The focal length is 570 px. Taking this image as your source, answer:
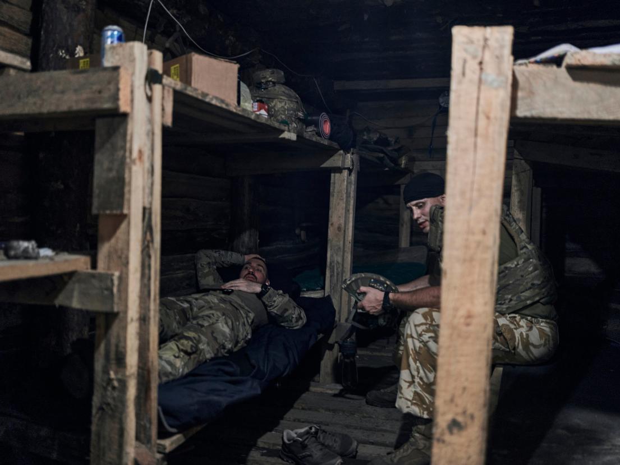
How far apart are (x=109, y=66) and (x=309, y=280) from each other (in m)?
4.49

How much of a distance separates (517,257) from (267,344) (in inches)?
75.0

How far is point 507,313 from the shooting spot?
401 cm

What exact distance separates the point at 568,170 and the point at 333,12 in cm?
421

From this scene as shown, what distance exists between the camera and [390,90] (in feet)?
26.9

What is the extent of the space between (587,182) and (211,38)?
5.54 meters

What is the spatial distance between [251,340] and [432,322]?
147 cm

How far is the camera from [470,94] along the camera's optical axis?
1.90m

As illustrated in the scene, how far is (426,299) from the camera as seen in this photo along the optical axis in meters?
4.00

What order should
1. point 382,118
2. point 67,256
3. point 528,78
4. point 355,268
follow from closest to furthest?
point 528,78, point 67,256, point 355,268, point 382,118

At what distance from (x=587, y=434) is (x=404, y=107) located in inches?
232

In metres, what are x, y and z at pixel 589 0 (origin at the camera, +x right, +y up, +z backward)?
(2.59, 2.15, -5.32)

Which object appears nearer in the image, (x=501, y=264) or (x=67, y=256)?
(x=67, y=256)

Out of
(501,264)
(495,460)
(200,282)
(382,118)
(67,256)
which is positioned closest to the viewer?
(67,256)

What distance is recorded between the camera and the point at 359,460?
3863 mm

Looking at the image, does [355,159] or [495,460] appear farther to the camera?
[355,159]

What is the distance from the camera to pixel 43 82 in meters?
2.34

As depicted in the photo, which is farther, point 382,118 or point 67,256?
point 382,118

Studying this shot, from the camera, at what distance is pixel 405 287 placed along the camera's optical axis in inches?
195

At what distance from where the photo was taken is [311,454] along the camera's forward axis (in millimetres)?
3698

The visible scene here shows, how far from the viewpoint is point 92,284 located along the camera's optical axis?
239cm

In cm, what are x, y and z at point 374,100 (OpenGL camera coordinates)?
(98, 200, -868)

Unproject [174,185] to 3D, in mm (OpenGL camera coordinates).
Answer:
(-1161, 400, -4893)
